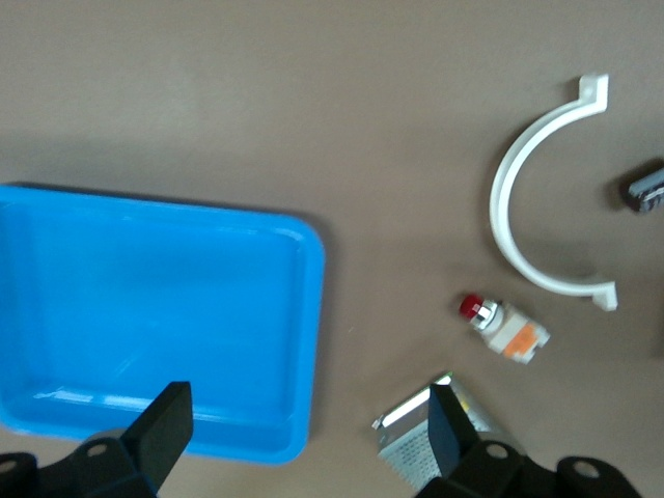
During a right-to-left gripper sweep in the camera's view, is the white curved strip at pixel (593,85) reached after or before the gripper's present spot? Answer: Before
Is more or less of the blue tray at pixel (130,296) found on the photo's left half than on its right half? Answer: More
